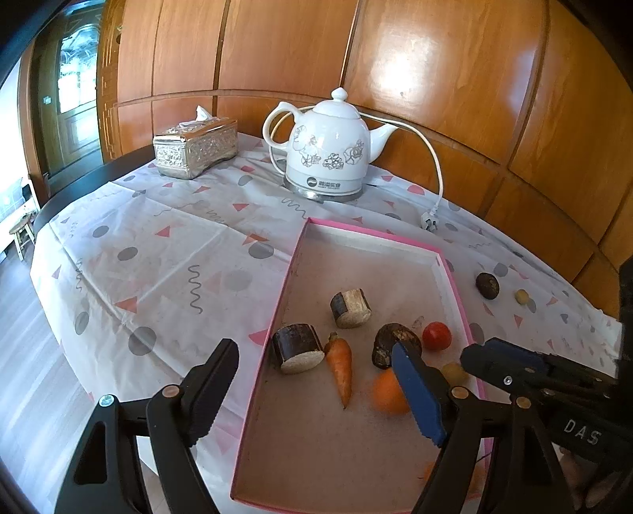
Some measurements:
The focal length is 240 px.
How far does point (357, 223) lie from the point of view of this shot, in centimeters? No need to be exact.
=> about 35 centimeters
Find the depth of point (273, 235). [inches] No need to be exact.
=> about 12 inches
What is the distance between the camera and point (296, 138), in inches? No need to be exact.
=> about 14 inches
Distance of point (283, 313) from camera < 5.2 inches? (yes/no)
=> no
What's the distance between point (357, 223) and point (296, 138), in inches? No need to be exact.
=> about 7 inches
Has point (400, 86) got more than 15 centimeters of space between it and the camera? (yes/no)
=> yes
